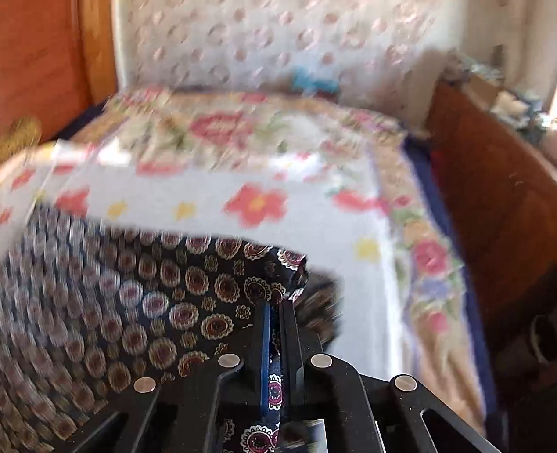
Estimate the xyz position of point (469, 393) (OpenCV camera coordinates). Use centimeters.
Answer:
(37.0, 31.3, 35.3)

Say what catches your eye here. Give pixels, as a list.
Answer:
- cloth (108, 314)

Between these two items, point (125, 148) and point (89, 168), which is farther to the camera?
point (125, 148)

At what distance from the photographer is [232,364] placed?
0.252 feet

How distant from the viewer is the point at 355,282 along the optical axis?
299 millimetres

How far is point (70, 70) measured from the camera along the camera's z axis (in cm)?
78.6

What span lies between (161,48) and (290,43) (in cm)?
90.0

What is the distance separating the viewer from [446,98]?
135.5cm

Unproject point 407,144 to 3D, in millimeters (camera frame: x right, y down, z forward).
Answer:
(557, -362, 1057)

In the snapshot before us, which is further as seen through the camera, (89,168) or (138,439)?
(89,168)

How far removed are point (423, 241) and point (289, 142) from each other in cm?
56.3

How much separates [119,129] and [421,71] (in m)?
1.78

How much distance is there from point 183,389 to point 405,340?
0.50 metres

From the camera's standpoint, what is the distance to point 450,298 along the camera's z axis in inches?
20.36

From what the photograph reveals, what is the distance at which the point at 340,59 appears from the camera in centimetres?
148.2

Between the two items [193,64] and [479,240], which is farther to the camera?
[193,64]

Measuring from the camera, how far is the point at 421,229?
68.0cm

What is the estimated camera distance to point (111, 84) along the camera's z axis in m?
1.59
